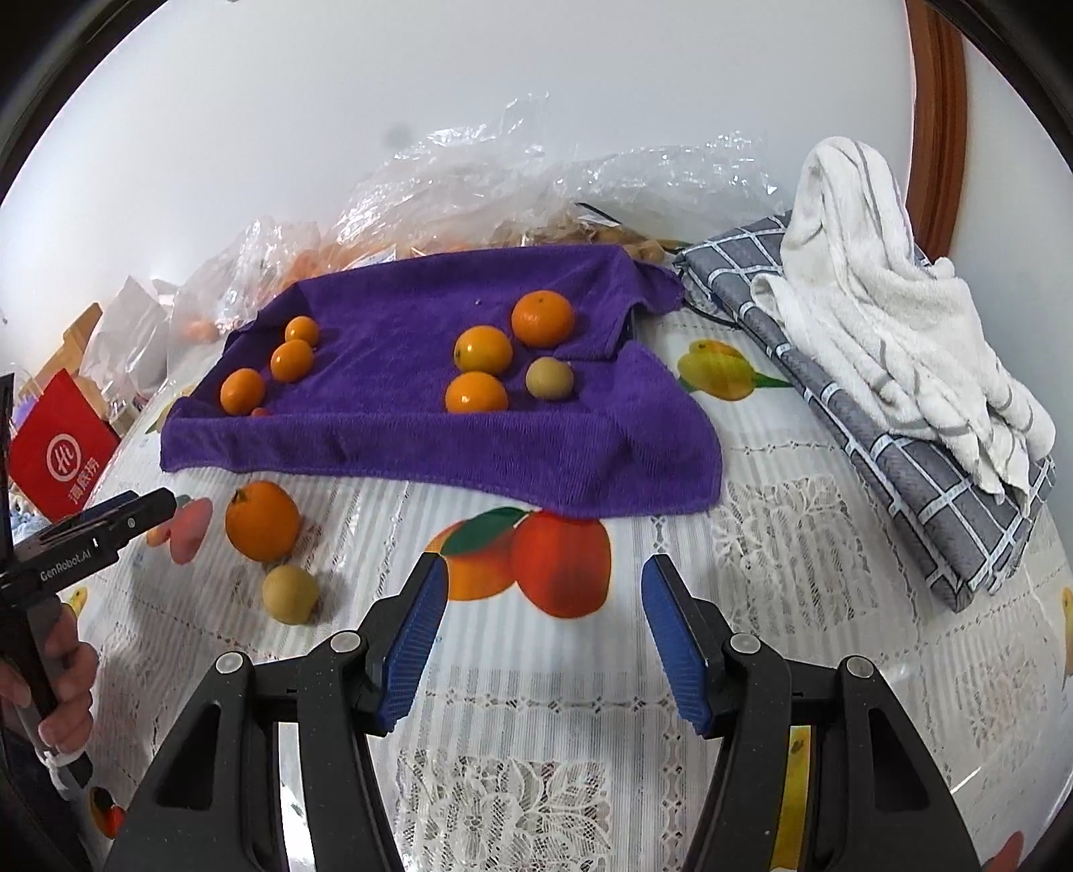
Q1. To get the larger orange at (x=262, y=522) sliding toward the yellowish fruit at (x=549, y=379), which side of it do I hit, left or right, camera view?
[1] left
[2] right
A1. [1]

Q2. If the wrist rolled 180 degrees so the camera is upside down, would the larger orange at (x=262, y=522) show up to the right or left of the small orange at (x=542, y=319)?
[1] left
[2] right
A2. [2]

